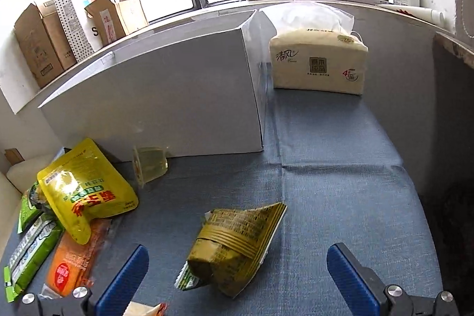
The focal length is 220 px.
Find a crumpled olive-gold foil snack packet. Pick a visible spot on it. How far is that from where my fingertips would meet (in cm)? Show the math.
Where the fingertips would meet: pixel (237, 243), depth ≈ 12.9 cm
Crumpled olive-gold foil snack packet: pixel (236, 250), depth ≈ 11.9 cm
Forward = object depth − fingertip depth = 11.9 − 12.9 = -1.0 cm
Right of the fingertips ≈ 0.0 cm
Down from the fingertips ≈ 0.1 cm
Distance = √(forward² + right² + down²) = √((-1.0)² + 0.0² + 0.1²) = 1.0 cm
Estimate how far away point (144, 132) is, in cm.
20.8
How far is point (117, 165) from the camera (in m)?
0.25
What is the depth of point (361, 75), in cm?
22.5
